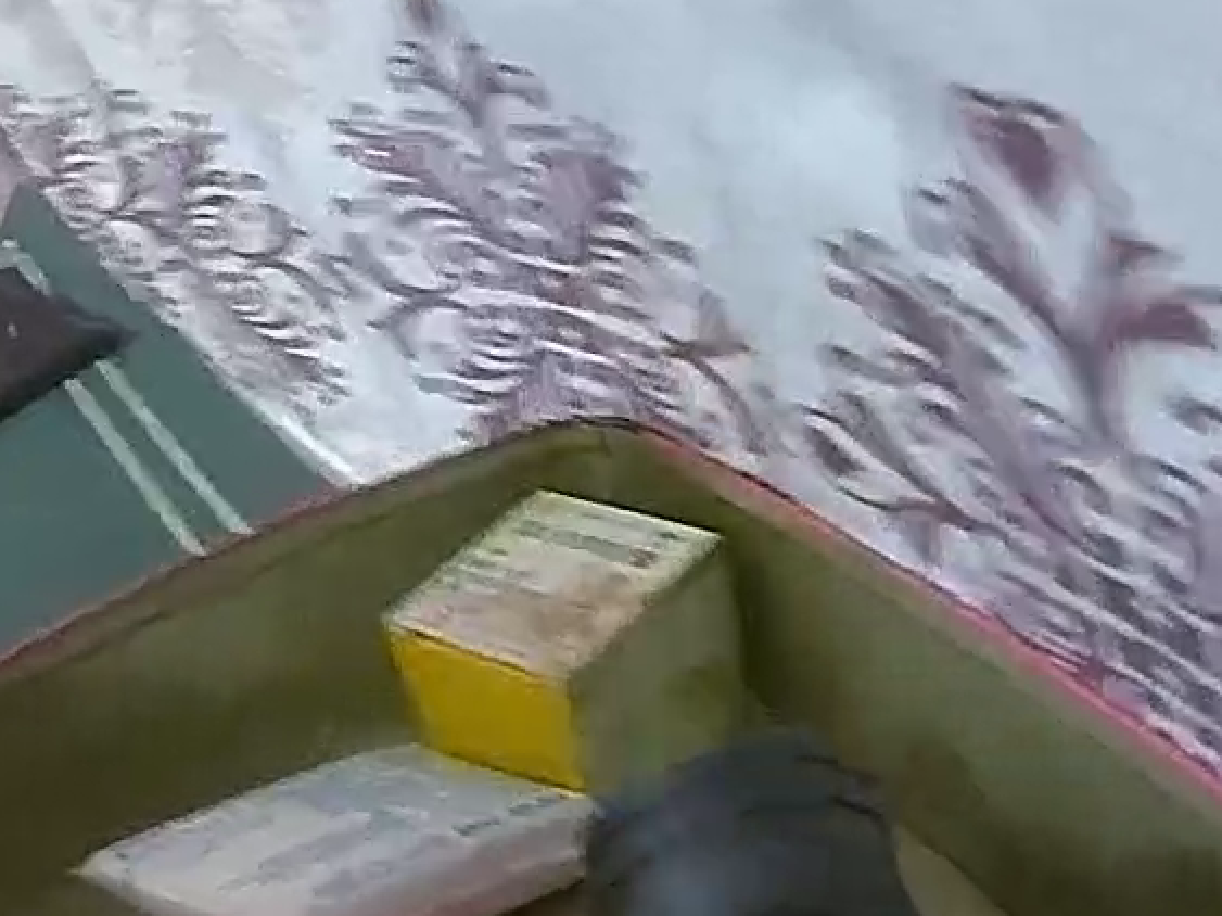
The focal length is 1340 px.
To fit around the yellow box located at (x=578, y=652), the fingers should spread seven centimetres.
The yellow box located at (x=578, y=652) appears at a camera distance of twenty-four centimetres.
